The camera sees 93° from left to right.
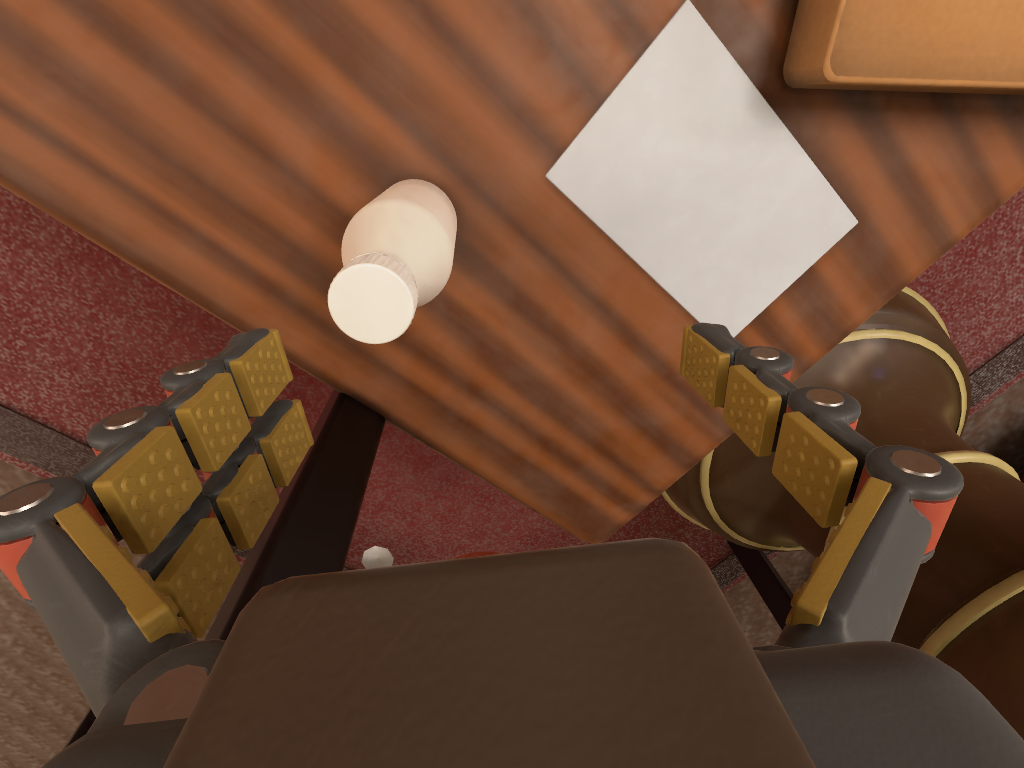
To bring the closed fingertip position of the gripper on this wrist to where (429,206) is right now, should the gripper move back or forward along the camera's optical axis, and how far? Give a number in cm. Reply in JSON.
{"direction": "forward", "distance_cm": 10.3}

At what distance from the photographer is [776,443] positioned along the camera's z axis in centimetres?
12.8

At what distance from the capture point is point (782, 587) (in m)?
0.99

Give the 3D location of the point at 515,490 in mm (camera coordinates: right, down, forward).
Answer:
(4, 110, 501)

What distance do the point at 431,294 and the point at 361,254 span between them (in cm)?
6.0

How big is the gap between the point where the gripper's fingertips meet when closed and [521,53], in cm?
26.7

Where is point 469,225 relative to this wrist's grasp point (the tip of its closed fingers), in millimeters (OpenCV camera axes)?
(-25, -116, 206)

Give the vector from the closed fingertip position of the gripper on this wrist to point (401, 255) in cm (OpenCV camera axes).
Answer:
(-4.2, -5.2, 5.1)

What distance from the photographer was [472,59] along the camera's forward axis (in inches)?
12.82

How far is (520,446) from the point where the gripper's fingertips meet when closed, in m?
0.31

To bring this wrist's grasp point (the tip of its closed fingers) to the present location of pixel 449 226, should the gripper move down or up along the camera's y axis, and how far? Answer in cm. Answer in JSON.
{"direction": "up", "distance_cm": 8.8}

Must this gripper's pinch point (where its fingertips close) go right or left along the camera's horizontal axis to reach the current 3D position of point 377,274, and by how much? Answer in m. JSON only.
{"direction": "left", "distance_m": 0.045}

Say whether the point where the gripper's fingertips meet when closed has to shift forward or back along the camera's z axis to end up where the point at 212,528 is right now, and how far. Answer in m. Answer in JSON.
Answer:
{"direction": "back", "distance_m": 0.054}

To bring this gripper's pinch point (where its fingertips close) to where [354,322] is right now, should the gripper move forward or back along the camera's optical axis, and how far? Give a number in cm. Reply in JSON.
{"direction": "forward", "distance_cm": 2.8}

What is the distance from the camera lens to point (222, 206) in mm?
355

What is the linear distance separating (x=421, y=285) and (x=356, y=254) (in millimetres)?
32

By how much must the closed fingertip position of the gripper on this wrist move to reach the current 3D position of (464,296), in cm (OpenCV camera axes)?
(-3.2, -6.6, 23.2)

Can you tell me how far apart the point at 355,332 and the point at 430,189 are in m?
0.17

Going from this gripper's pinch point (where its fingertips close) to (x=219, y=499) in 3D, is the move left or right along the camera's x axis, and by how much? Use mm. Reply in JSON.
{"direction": "left", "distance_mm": 66}

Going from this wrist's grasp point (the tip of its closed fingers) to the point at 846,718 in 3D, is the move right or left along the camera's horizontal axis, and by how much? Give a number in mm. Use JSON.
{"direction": "right", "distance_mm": 36}
